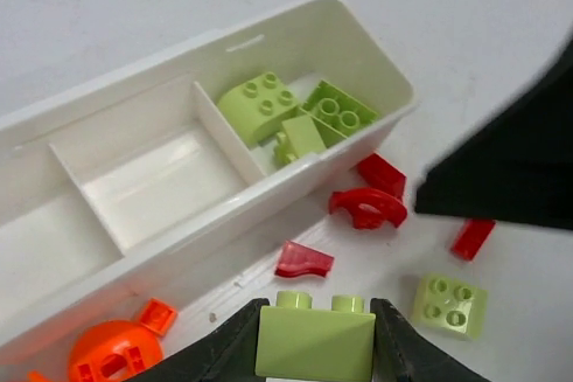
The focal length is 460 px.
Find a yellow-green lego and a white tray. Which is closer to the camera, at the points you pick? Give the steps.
Yellow-green lego: at (309, 345), depth ~ 12.5 cm
White tray: at (114, 182), depth ~ 27.6 cm
Compare the depths: 12.5 < 27.6
Answer: yellow-green lego
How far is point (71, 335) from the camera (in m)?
0.248
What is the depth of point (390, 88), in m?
0.295
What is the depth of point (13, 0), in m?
0.303
